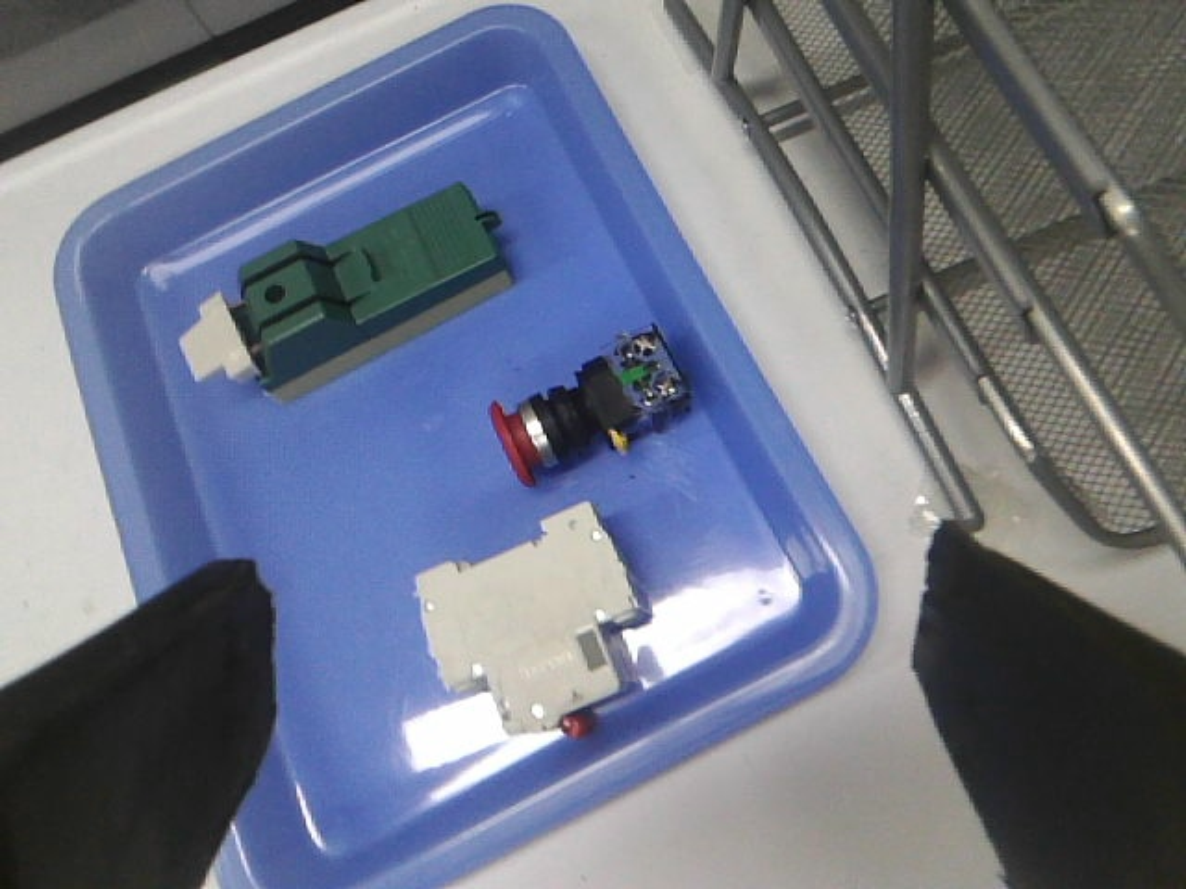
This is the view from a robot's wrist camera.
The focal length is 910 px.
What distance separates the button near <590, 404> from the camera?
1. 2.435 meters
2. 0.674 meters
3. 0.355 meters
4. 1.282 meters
3
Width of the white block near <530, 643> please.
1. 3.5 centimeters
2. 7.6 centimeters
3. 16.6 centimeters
2
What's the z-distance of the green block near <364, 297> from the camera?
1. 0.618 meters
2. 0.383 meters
2
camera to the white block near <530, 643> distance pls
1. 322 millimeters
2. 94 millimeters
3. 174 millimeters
1
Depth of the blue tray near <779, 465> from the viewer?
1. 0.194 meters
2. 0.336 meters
2
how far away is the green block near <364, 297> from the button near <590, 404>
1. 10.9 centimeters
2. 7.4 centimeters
1
